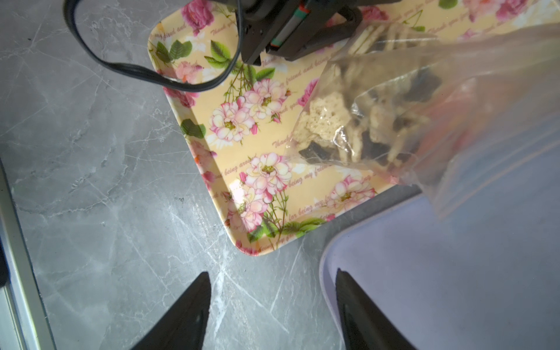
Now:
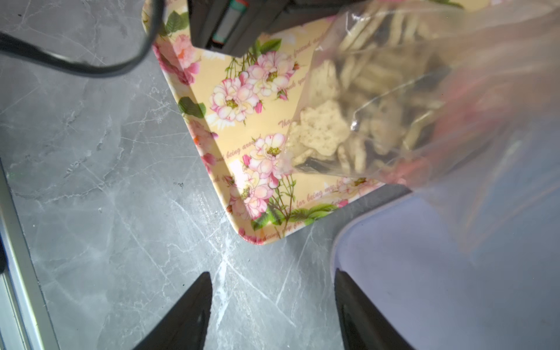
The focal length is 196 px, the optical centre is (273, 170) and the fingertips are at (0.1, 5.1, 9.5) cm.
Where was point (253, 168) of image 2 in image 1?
[249, 184]
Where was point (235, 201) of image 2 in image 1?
[232, 215]
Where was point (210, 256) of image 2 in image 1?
[209, 267]
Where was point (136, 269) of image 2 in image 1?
[137, 281]
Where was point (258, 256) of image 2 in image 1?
[253, 266]
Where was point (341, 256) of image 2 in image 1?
[330, 266]
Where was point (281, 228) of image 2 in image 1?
[275, 240]
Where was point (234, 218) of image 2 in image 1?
[231, 231]
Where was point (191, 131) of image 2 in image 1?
[192, 150]
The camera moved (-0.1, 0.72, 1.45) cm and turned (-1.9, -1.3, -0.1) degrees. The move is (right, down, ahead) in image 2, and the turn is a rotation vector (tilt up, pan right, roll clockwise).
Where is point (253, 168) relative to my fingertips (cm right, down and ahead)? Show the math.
In image 1: (249, 184)
Lens distortion: small
With the camera's turn undone = (249, 184) rotated by (1.9, 1.3, 0.1) degrees = (254, 177)
Parallax in y = 177 - 168 = 9 px, too small to triangulate
Depth ≈ 15.6 cm
Right of the camera = (x - centre x) × depth / focal length = (253 - 273) × 15.6 / 196 = -1.6 cm
Down from the camera = (y - centre y) × depth / focal length = (168 - 170) × 15.6 / 196 = -0.2 cm
From the fingertips = (right, down, depth) - fingertips = (-1.6, -0.2, 15.6) - (0.1, 5.1, 9.5) = (-1.7, -5.3, 6.1) cm
Is that point where the fingertips would close? no
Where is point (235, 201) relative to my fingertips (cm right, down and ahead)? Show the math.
In image 1: (232, 215)
Lens distortion: small
With the camera's turn undone = (232, 215) rotated by (1.9, 1.3, 0.1) degrees = (237, 208)
Parallax in y = 208 - 201 = 7 px, too small to triangulate
Depth ≈ 15.1 cm
Right of the camera ≈ -3.0 cm
Down from the camera ≈ 2.2 cm
From the fingertips = (right, down, depth) - fingertips = (-3.0, 2.2, 15.1) - (0.1, 5.1, 9.5) = (-3.1, -2.9, 5.6) cm
Is that point where the fingertips would close? no
